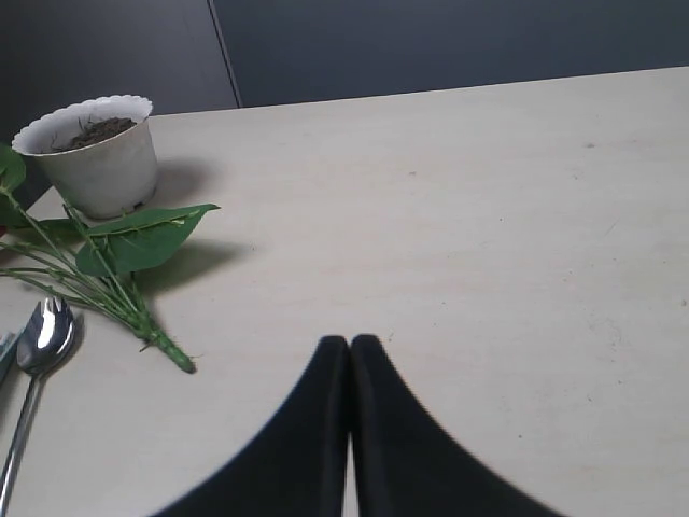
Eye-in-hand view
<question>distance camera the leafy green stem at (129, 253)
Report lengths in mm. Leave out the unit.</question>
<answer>429</answer>
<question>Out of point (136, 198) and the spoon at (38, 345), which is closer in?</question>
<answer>spoon at (38, 345)</answer>
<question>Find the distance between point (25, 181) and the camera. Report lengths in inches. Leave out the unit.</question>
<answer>22.1</answer>
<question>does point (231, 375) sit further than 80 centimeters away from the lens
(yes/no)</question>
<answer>no</answer>
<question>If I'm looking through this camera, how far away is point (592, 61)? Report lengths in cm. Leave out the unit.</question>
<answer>92.7</answer>
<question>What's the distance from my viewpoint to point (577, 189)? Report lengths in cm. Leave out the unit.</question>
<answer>47.8</answer>
